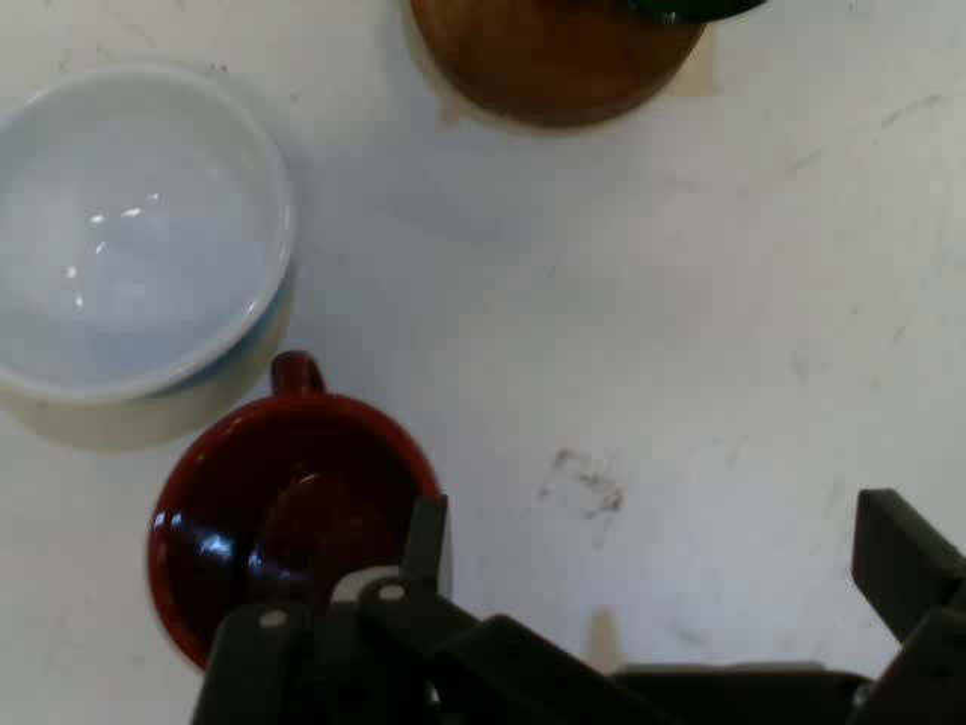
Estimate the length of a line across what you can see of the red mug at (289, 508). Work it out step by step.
True span: about 10.4 cm
Edges: (168, 633), (384, 413)
Span in pixels = sqrt((384 - 168)^2 + (633 - 413)^2) = 308 px
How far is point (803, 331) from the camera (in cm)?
40.8
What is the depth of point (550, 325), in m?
0.416
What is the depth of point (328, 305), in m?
0.426
